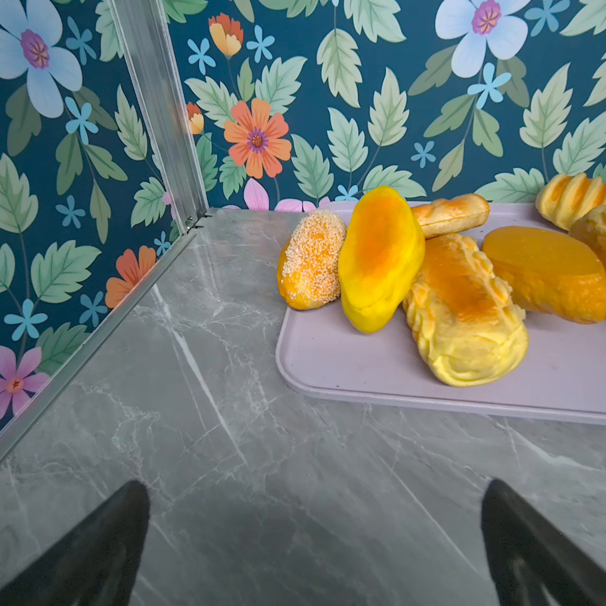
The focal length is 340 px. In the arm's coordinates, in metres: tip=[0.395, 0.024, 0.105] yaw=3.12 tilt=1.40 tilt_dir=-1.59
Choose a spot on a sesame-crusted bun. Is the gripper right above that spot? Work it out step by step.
Sesame-crusted bun: pixel (312, 267)
Going straight down, the gripper lands: below the picture
Error right in the picture ≈ -0.002 m
Error up in the picture ≈ 0.199 m
Picture right, in the arm's axes = (cos(yaw), sin(yaw)) = (cos(3.12), sin(3.12)) = (-1.000, 0.022)
Picture up, in the arm's axes = (-sin(yaw), cos(yaw)) = (-0.022, -1.000)
Move = error right × picture right + error up × picture up = -0.002 × (-1.000, 0.022) + 0.199 × (-0.022, -1.000) = (-0.002, -0.199) m
New position = tip + move = (0.395, 0.024) + (-0.002, -0.199) = (0.393, -0.175) m
Length of the move = √((-0.002)² + (-0.199)²) = 0.199 m
Lined up (within 0.02 m)? 0.199 ≥ 0.02, so no
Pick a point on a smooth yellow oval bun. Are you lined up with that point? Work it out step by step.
Smooth yellow oval bun: pixel (379, 257)
Going straight down, the gripper lands: below the picture
Error right in the picture ≈ 0.047 m
Error up in the picture ≈ 0.178 m
Picture right, in the arm's axes = (cos(yaw), sin(yaw)) = (cos(3.12), sin(3.12)) = (-1.000, 0.022)
Picture up, in the arm's axes = (-sin(yaw), cos(yaw)) = (-0.022, -1.000)
Move = error right × picture right + error up × picture up = 0.047 × (-1.000, 0.022) + 0.178 × (-0.022, -1.000) = (-0.051, -0.177) m
New position = tip + move = (0.395, 0.024) + (-0.051, -0.177) = (0.344, -0.153) m
Length of the move = √((-0.051)² + (-0.177)²) = 0.184 m
Lined up (within 0.02 m)? 0.184 ≥ 0.02, so no
